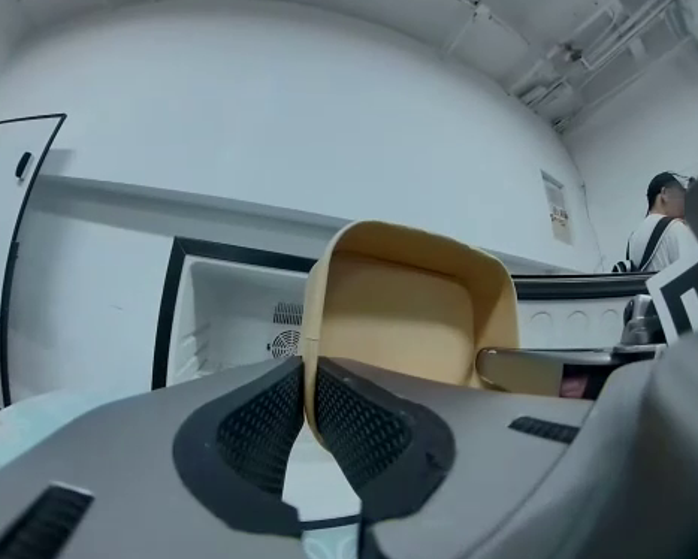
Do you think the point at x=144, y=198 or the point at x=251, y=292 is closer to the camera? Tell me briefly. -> The point at x=251, y=292 is in front.
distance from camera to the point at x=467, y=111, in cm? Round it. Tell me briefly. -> Roughly 120 cm.
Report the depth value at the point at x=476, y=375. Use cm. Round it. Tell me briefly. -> Estimated at 18 cm.
